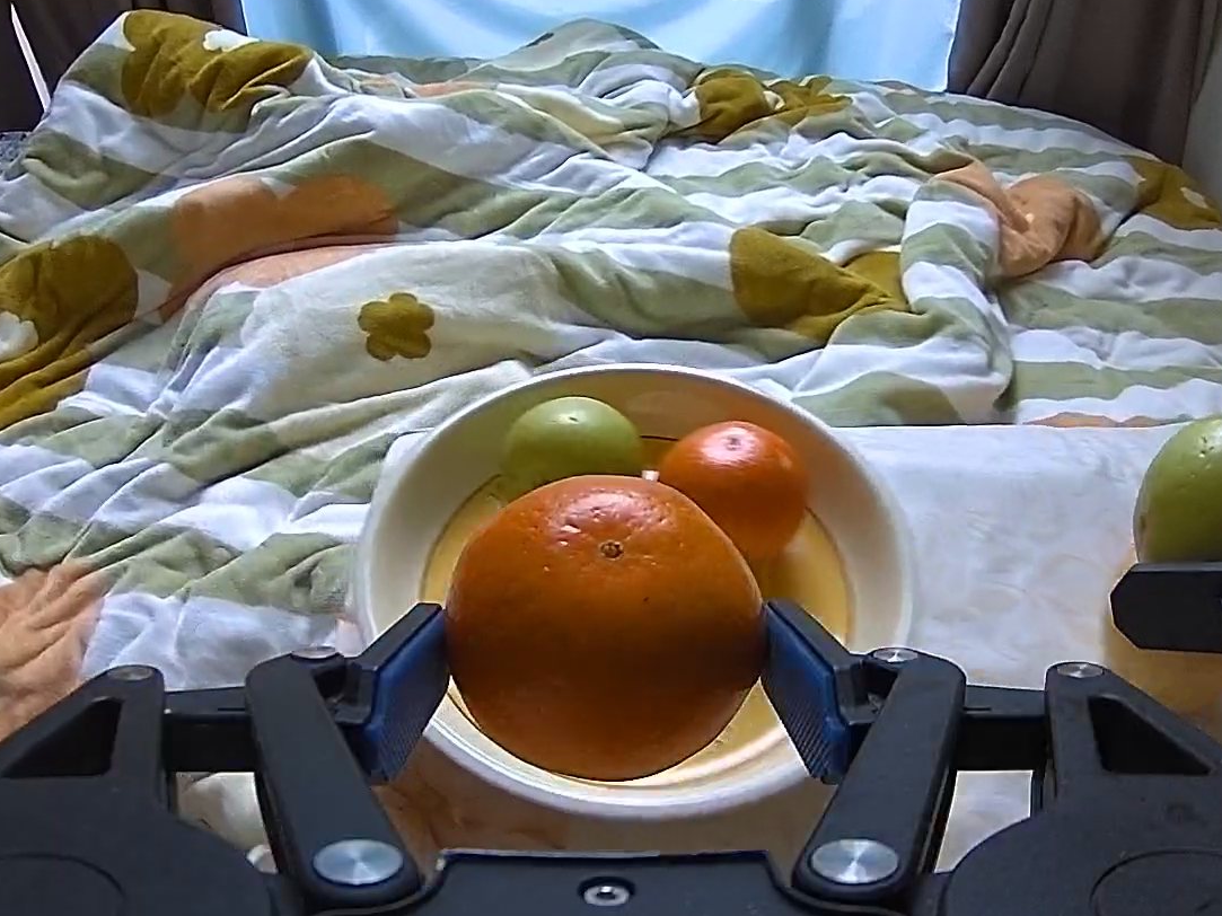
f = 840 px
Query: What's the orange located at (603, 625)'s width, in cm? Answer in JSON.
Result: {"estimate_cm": 5.0}
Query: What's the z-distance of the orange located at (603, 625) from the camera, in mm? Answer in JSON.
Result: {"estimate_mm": 121}
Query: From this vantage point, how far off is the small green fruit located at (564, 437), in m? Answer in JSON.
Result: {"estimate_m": 0.295}
